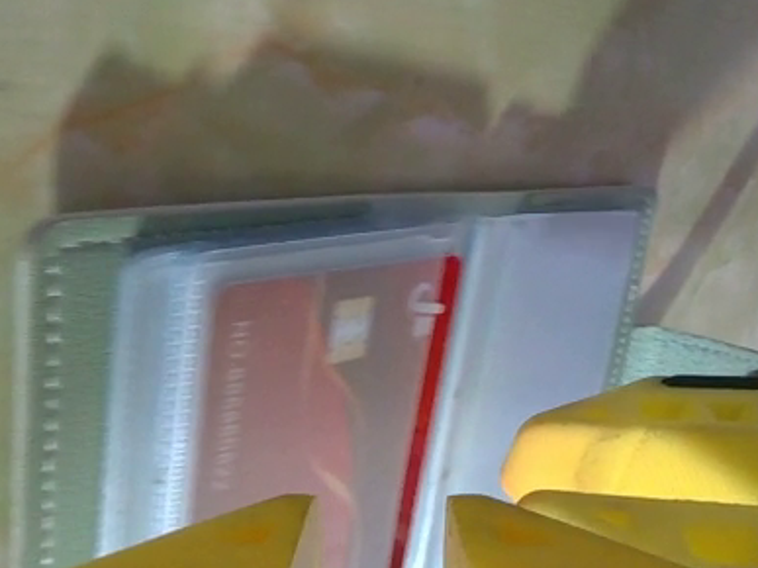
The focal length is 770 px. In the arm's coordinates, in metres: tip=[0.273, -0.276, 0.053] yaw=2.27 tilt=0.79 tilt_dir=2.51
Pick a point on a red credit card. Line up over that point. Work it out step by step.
Red credit card: pixel (318, 357)
Where the gripper would land: (247, 397)
Offset right in the image ≈ 0.015 m
Offset up in the image ≈ 0.002 m
Image right, in the arm's axes = (cos(yaw), sin(yaw)) = (cos(2.27), sin(2.27)) = (-0.644, 0.765)
Image up, in the arm's axes = (-sin(yaw), cos(yaw)) = (-0.765, -0.644)
Move = offset right × image right + offset up × image up = 0.015 × (-0.644, 0.765) + 0.002 × (-0.765, -0.644) = (-0.011, 0.010) m
New position = tip + move = (0.273, -0.276) + (-0.011, 0.010) = (0.262, -0.266) m
Distance to move = √((-0.011)² + 0.010²) = 0.015 m
Lined up before the move (within 0.02 m)? 0.015 < 0.02, so yes
